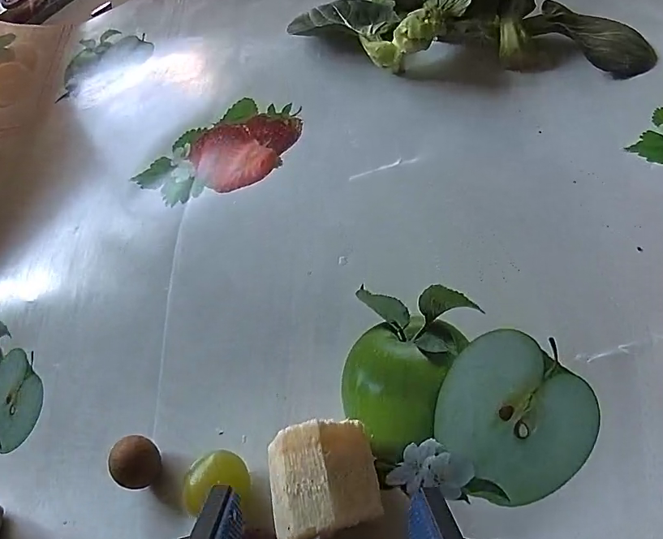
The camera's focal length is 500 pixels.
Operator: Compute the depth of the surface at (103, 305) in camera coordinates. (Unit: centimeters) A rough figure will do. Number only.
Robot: 23
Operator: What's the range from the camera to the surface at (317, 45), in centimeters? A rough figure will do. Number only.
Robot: 29
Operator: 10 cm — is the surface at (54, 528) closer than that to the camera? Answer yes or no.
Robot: no
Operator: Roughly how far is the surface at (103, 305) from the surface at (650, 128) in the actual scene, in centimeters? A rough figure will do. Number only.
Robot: 28
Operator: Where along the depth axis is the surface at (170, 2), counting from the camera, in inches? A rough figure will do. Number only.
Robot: 14
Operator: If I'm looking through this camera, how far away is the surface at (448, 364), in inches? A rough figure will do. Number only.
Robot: 7
